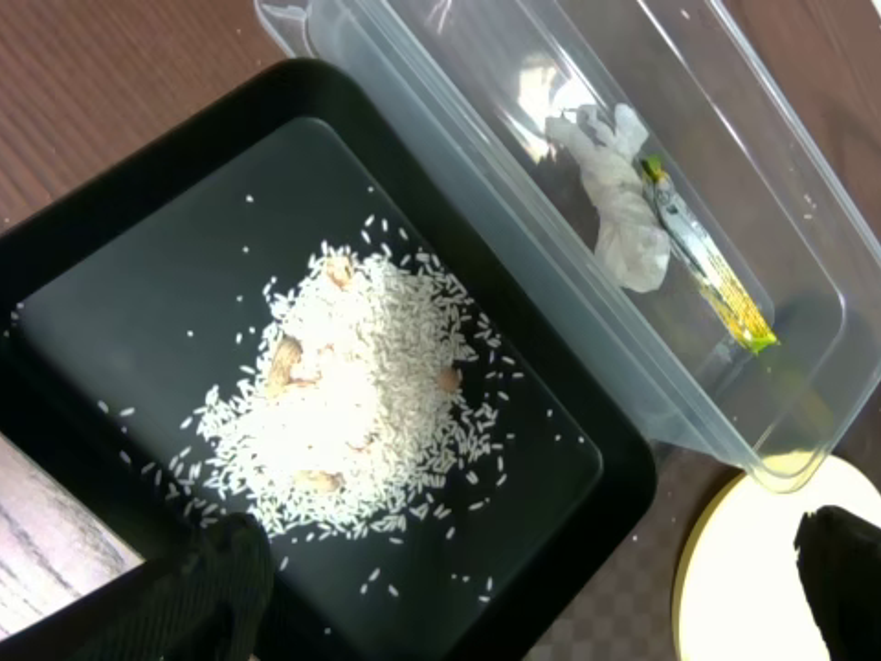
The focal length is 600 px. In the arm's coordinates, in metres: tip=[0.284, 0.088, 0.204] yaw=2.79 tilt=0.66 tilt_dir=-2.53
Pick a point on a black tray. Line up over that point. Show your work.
Black tray: pixel (127, 268)
Going straight down, the gripper lands at: (348, 428)
Error right in the picture ≈ -0.095 m
Error up in the picture ≈ 0.070 m
Picture right, in the arm's axes = (cos(yaw), sin(yaw)) = (cos(2.79), sin(2.79)) = (-0.939, 0.344)
Picture up, in the arm's axes = (-sin(yaw), cos(yaw)) = (-0.344, -0.939)
Move = error right × picture right + error up × picture up = -0.095 × (-0.939, 0.344) + 0.070 × (-0.344, -0.939) = (0.065, -0.098) m
Goal = tip + move = (0.284, 0.088) + (0.065, -0.098) = (0.349, -0.010) m
Distance to move = √(0.065² + (-0.098)²) = 0.118 m
Lined up before moving (within 0.02 m)? 0.118 ≥ 0.02, so no
